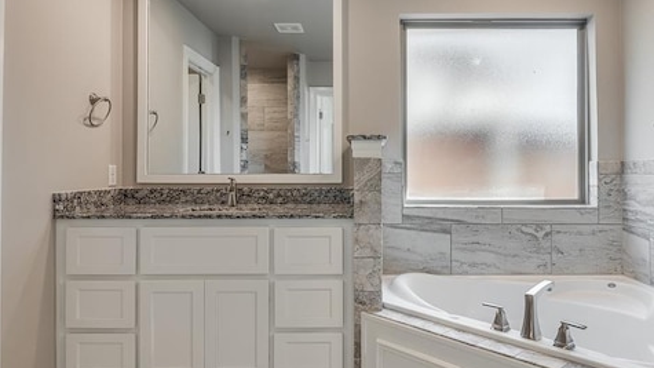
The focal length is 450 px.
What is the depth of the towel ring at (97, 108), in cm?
232.3
